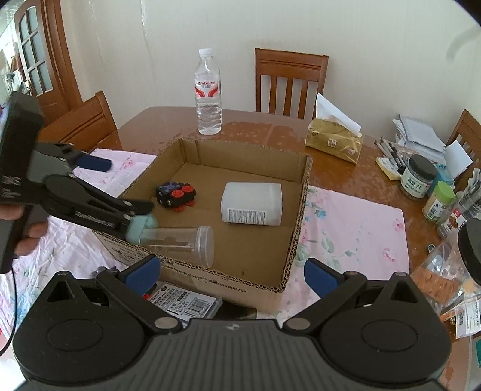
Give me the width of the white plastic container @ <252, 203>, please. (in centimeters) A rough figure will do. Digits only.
8
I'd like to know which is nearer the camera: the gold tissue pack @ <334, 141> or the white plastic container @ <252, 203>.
white plastic container
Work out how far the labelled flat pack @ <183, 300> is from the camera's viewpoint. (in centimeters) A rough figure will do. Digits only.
24
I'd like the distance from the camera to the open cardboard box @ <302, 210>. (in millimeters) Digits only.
266
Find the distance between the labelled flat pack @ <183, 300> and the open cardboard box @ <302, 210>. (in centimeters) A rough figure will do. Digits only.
18
